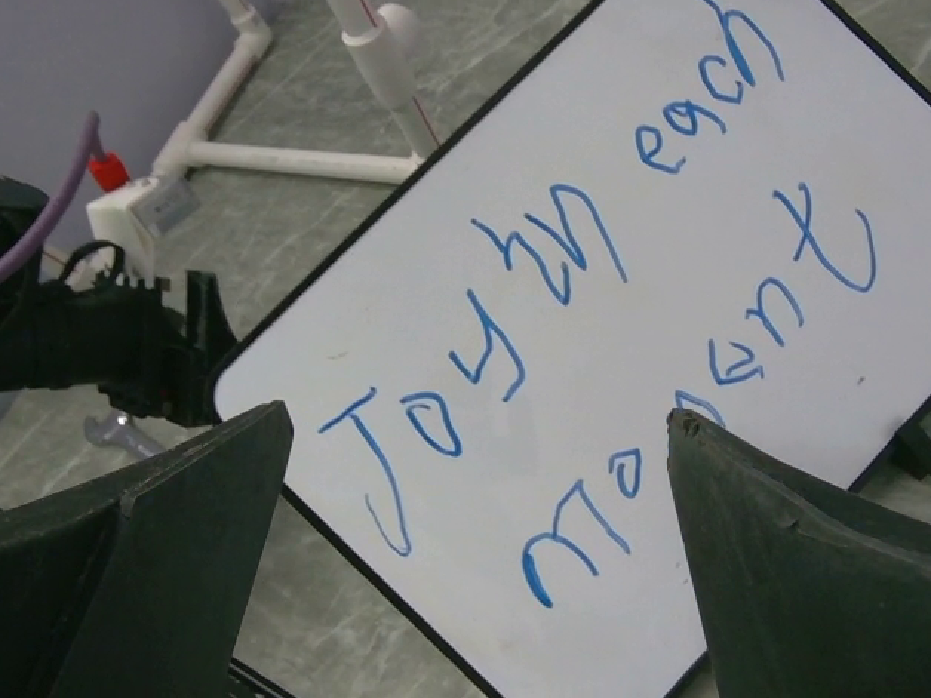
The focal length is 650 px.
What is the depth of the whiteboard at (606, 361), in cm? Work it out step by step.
Actual size ~ 41.4 cm
Edges: (385, 590), (895, 65)
Size in pixels = sqrt((895 - 385)**2 + (590 - 65)**2) = 732 px
Depth = focal length * actual size / size in pixels = 650 * 41.4 / 732 = 36.8 cm
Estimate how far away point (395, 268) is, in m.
0.35
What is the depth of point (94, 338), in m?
0.38
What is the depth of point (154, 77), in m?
0.77
